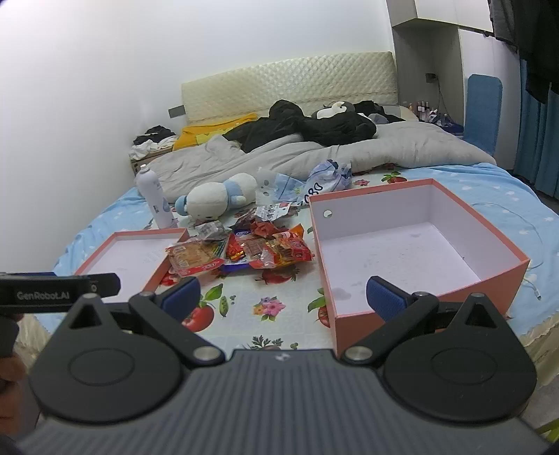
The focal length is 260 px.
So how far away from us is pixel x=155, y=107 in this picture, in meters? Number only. 2.090
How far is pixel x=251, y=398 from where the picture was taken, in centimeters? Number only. 4.2
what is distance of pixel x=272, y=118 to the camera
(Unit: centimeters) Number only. 127.6
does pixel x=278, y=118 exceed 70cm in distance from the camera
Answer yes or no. yes
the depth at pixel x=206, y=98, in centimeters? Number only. 196.3
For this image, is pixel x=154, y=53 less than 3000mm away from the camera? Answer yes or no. yes
